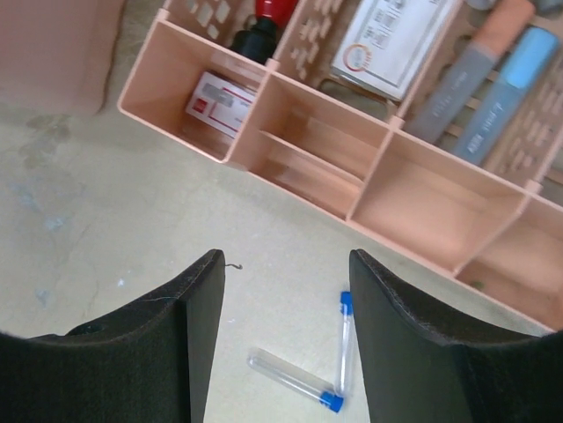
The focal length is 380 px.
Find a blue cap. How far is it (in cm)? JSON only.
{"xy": [536, 48], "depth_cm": 25.8}
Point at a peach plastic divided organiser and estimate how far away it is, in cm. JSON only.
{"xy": [561, 263], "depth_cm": 27.7}
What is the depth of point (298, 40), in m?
0.24
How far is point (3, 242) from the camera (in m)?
0.36
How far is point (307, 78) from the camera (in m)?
0.29
